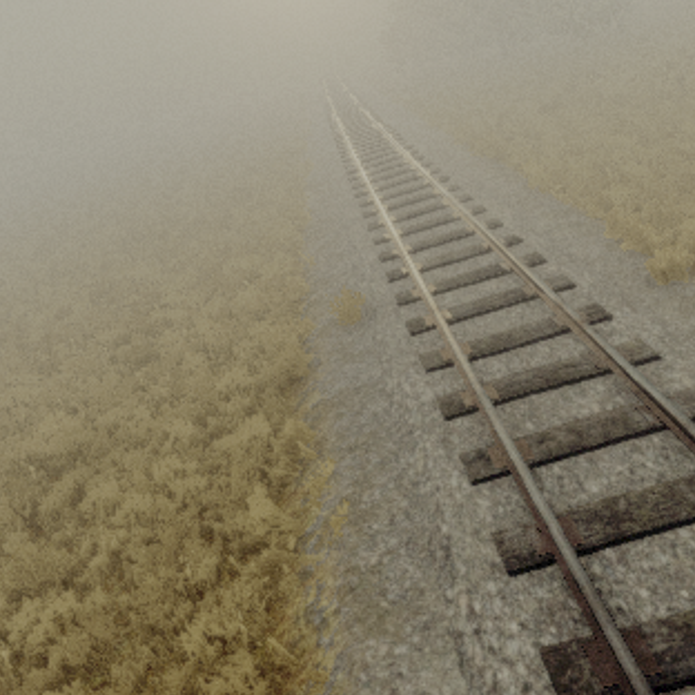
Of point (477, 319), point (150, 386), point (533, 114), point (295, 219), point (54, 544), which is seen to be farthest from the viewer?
point (533, 114)

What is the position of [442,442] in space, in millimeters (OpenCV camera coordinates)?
(1002, 948, 8195)

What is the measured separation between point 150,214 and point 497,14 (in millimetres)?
23790

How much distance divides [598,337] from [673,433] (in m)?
1.82

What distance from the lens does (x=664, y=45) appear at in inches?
1145

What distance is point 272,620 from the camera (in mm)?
7432

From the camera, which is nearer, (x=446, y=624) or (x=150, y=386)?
(x=446, y=624)

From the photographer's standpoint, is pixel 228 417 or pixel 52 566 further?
pixel 228 417

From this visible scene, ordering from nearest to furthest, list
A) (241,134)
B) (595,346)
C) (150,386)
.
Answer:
(595,346) → (150,386) → (241,134)

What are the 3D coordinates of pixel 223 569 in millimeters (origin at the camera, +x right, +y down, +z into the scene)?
(-1379, 2319, 8289)

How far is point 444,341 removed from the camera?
10.1 m

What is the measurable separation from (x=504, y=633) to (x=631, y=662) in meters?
1.00

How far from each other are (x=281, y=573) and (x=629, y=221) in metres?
8.05

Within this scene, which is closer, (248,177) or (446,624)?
(446,624)

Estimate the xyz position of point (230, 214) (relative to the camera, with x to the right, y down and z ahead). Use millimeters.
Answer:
(-4033, -4611, 23788)

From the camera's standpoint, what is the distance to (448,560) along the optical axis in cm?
677

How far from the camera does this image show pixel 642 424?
7416 millimetres

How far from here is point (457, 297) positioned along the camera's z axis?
11.5 m

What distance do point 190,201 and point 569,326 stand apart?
23.0m

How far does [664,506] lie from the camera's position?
641 centimetres
